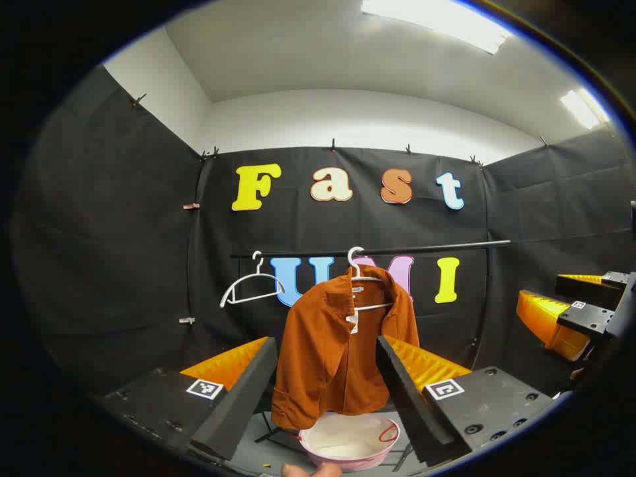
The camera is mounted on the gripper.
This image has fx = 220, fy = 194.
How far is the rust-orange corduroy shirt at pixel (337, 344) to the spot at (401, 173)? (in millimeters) 1068 mm.
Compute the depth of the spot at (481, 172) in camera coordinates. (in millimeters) 1016 mm.
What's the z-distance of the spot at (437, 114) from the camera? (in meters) 1.543 m.
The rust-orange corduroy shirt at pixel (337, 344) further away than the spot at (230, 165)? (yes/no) No.
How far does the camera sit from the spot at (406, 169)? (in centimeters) 111.1 cm.
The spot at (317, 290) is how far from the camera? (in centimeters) 51.3 cm.
